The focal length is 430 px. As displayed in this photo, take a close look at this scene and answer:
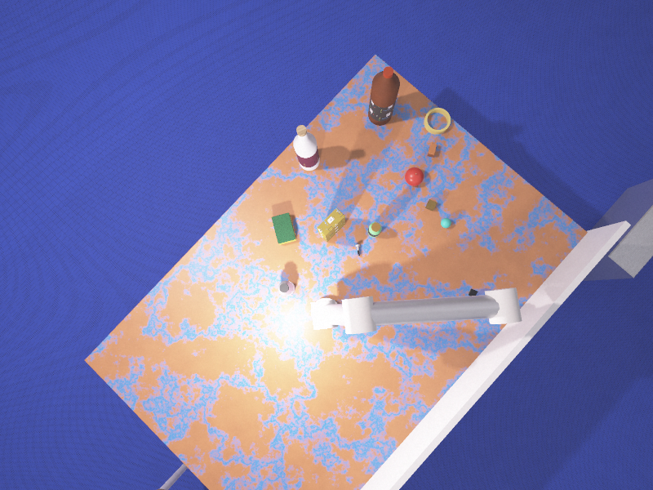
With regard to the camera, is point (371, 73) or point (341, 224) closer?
point (341, 224)

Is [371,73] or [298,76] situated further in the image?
[298,76]

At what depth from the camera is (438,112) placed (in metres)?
1.593

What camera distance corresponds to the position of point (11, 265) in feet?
7.471

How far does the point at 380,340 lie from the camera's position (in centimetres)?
151.2

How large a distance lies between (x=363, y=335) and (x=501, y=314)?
0.544 meters

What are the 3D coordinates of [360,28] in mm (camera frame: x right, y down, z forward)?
(183, -1166, 2349)

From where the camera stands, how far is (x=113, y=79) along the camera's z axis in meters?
2.372

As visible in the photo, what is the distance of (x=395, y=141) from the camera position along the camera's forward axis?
159.1cm

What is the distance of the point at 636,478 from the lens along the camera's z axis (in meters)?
2.039

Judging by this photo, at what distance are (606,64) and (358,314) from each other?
215.1cm

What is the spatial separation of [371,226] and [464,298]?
1.481 feet

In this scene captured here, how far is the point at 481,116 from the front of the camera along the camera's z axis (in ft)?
7.437

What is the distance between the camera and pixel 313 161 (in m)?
1.498

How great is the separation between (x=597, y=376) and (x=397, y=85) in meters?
1.736

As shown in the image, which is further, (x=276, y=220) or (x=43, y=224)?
(x=43, y=224)

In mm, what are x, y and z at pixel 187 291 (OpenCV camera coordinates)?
(-499, 168, 1559)

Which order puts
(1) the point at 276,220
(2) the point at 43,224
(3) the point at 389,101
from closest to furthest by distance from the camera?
(3) the point at 389,101 < (1) the point at 276,220 < (2) the point at 43,224

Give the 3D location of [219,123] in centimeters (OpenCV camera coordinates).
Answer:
(-56.8, -64.7, 231.9)

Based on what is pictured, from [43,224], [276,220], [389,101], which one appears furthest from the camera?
[43,224]

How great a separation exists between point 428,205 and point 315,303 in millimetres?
536

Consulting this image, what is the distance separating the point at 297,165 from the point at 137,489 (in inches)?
69.91

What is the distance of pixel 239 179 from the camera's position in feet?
7.482
